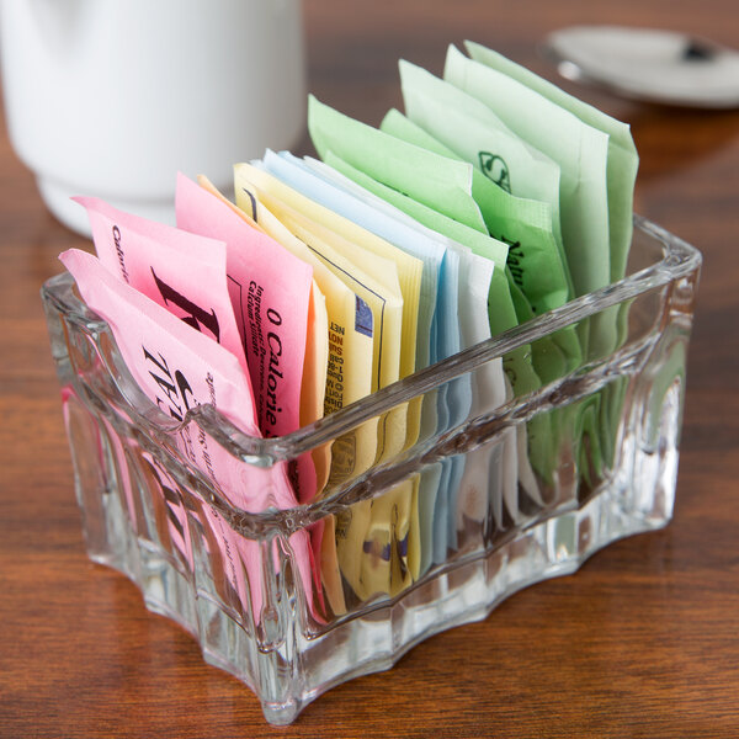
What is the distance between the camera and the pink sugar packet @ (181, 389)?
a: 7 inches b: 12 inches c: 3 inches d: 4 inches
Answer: b
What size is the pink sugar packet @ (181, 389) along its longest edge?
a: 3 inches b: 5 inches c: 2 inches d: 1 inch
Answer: a
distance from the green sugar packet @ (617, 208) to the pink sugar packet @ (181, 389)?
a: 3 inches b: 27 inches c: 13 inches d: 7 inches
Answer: a
